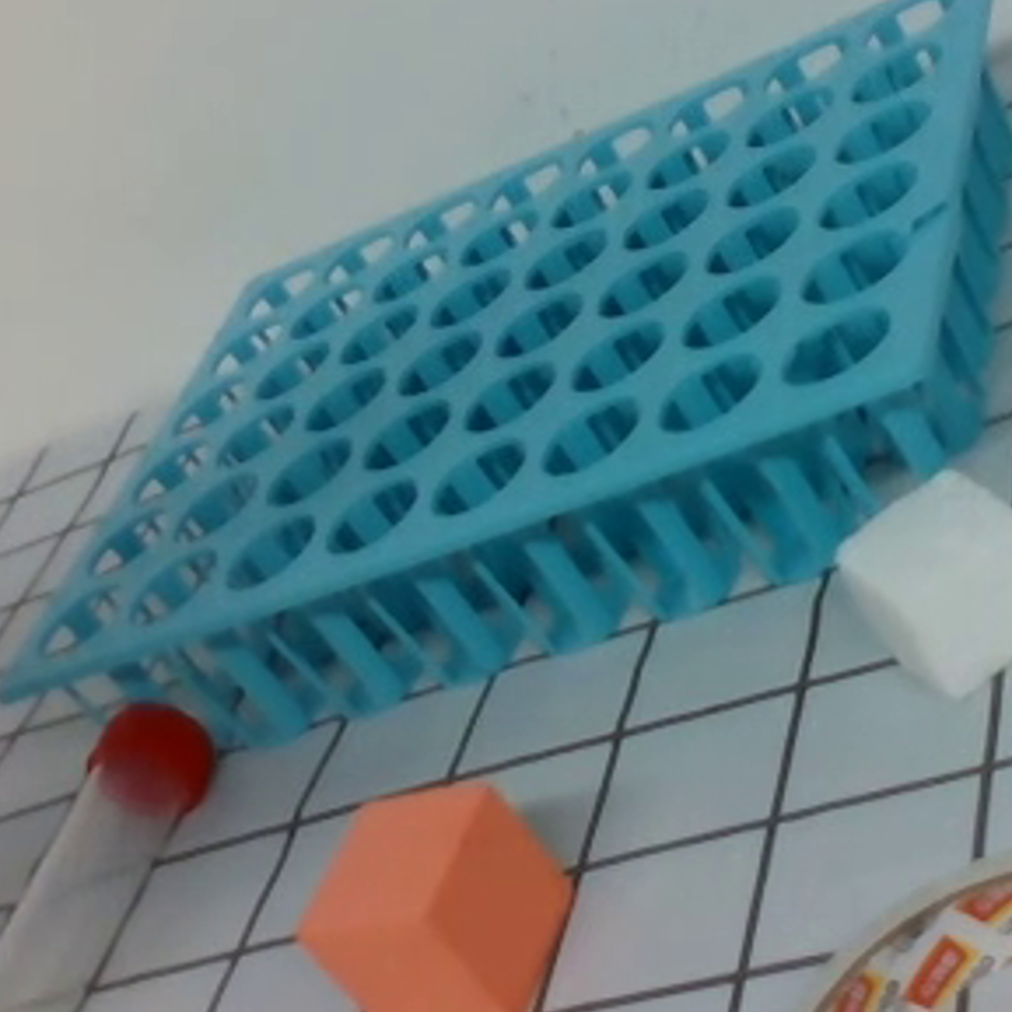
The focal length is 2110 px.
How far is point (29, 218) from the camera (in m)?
0.771
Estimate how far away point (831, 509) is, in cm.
48.1
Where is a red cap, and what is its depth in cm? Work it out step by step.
Location: (155, 754)
Edges: (101, 732), (208, 786)
Size in the image = sqrt((208 - 101)^2 + (786 - 732)^2) = 120 px
True size: about 3.0 cm
Depth = focal length * true size / size in the image = 2110 * 3.0 / 120 = 52.8 cm
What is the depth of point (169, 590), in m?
0.543
